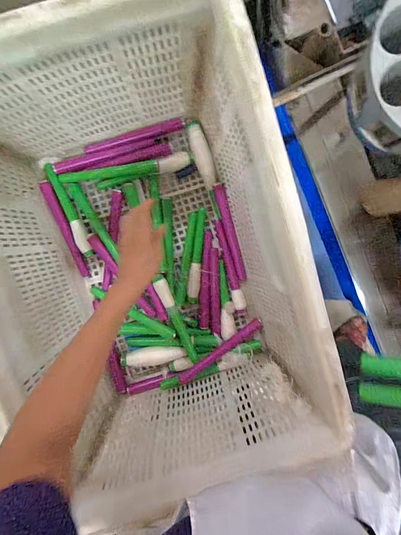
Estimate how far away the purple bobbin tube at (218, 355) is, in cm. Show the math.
Opposite edges: (179, 382), (260, 321)
Actual size ≈ 21.0 cm
Size in pixels = √((260 - 179)² + (382 - 321)²) = 101 px
Focal length ≈ 290 px
Distance = focal length · actual size / size in pixels = 290 · 21.0 / 101 = 60.3 cm
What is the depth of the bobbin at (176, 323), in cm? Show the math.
Opposite edges: (156, 277), (196, 360)
Actual size ≈ 19.3 cm
Size in pixels = √((196 - 156)² + (360 - 277)²) = 92 px
Distance = focal length · actual size / size in pixels = 290 · 19.3 / 92 = 60.8 cm
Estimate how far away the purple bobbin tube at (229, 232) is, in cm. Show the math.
Opposite edges: (217, 184), (242, 281)
Actual size ≈ 20.8 cm
Size in pixels = √((242 - 217)² + (281 - 184)²) = 100 px
Distance = focal length · actual size / size in pixels = 290 · 20.8 / 100 = 60.3 cm
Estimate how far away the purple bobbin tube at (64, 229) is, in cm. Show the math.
Opposite edges: (42, 181), (88, 276)
Actual size ≈ 21.2 cm
Size in pixels = √((88 - 42)² + (276 - 181)²) = 106 px
Distance = focal length · actual size / size in pixels = 290 · 21.2 / 106 = 58.0 cm
